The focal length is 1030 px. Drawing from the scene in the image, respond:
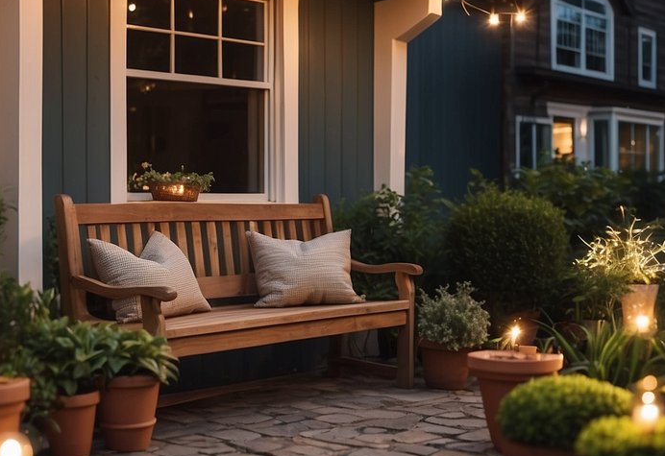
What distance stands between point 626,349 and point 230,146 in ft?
9.15

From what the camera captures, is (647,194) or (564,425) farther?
(647,194)

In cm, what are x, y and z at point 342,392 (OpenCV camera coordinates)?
(6, 95, 597)

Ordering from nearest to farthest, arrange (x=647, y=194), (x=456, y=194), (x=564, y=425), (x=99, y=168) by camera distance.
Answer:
(x=564, y=425) < (x=99, y=168) < (x=456, y=194) < (x=647, y=194)

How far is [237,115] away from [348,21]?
111 centimetres

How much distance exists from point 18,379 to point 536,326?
3939 millimetres

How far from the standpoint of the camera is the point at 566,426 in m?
3.32

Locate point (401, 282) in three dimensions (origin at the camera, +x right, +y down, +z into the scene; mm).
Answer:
(404, 324, 6114)

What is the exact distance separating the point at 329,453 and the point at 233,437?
56 cm

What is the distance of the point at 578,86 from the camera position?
17.2 meters

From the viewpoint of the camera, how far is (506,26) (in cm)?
1441

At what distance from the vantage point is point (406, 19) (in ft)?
23.2

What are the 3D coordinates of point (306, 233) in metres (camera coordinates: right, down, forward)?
(-0.17, 0.04, 6.39)

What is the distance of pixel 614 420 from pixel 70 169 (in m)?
3.31

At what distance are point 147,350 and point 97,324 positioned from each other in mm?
359

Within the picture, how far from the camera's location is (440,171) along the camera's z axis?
1039cm

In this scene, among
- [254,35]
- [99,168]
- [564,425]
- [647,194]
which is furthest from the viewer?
[647,194]

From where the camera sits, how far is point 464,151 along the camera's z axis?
1106 cm

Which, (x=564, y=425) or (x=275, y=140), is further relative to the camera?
(x=275, y=140)

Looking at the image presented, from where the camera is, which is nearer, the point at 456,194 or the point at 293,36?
the point at 293,36

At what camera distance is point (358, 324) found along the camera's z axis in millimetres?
5821

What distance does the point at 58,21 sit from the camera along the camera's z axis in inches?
211

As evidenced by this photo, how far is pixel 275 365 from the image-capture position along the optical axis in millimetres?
6507
